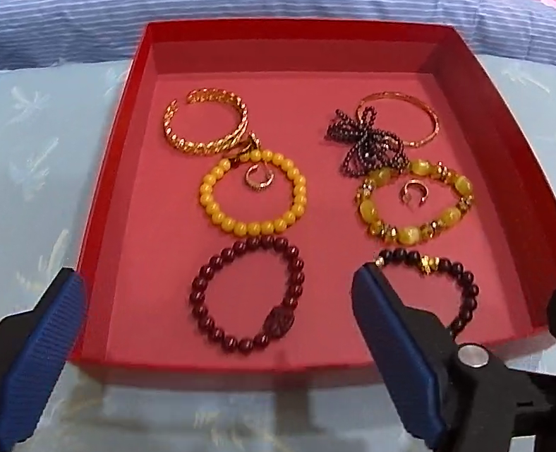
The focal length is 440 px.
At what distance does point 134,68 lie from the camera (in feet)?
0.804

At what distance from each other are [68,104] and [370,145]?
0.736 ft

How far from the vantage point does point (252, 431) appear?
7.24 inches

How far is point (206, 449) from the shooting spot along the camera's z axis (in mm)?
178

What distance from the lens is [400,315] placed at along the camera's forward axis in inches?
3.78

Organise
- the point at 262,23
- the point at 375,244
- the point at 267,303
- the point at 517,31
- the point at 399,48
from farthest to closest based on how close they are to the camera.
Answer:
the point at 517,31, the point at 399,48, the point at 262,23, the point at 375,244, the point at 267,303

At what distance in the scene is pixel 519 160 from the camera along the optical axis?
233 mm

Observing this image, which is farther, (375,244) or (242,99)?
(242,99)

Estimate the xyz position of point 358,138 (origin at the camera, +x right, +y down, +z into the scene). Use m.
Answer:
(0.054, -0.056, 0.279)

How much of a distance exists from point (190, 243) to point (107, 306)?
58mm

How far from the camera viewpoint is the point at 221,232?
0.241 metres

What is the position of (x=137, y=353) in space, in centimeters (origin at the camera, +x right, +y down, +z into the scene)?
(-6.6, 6.4, 19.9)

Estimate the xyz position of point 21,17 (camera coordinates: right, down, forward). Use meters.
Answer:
(-0.241, -0.192, 0.323)

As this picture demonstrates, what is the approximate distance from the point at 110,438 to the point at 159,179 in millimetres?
154

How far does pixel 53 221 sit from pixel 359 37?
0.821 ft

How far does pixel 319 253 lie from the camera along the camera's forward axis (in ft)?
0.778

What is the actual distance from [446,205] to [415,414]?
202mm

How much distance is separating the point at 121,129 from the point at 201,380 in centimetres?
14.1

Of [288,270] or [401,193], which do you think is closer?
[288,270]

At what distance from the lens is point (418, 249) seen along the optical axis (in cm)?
24.1

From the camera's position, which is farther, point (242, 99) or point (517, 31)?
point (517, 31)

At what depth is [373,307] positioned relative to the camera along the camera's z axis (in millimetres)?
107

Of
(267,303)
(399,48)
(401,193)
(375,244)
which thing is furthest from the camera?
(399,48)
